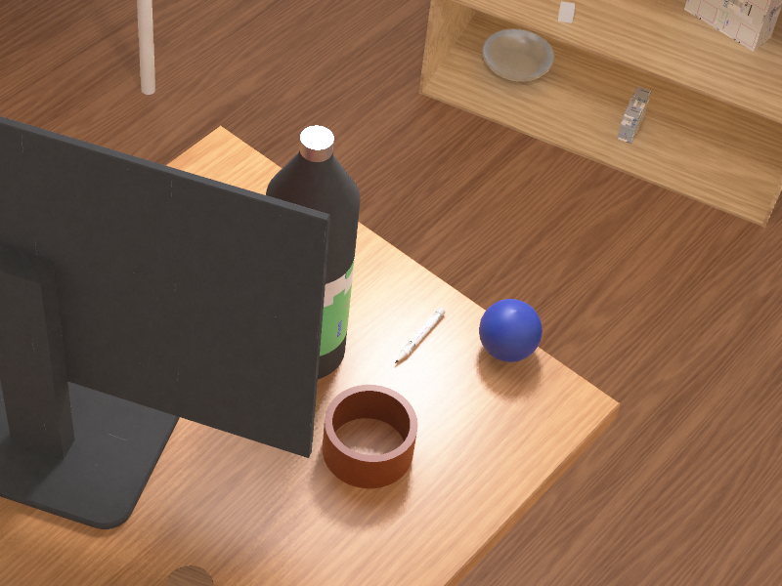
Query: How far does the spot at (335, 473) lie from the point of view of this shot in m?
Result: ~1.6 m.
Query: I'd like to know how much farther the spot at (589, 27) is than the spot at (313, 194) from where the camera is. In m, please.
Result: ~1.5 m.
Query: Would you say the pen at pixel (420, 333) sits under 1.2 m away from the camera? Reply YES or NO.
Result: NO.
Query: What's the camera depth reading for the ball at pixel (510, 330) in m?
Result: ~1.7 m.
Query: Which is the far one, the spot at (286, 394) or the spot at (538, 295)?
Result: The spot at (538, 295).
